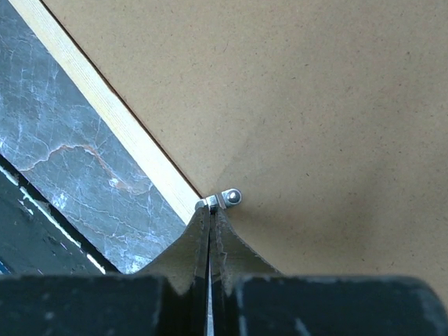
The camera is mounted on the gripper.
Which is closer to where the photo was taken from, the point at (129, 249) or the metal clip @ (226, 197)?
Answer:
The closer one is the metal clip @ (226, 197).
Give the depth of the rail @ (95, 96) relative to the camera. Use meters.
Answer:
Its depth is about 0.176 m.
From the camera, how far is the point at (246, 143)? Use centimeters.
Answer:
Somewhere near 16.0 cm.
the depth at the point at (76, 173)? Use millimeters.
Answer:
Looks like 203 mm.
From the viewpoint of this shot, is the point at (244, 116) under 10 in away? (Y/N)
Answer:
Y
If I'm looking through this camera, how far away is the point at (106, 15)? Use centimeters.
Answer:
Depth: 17.1 cm.
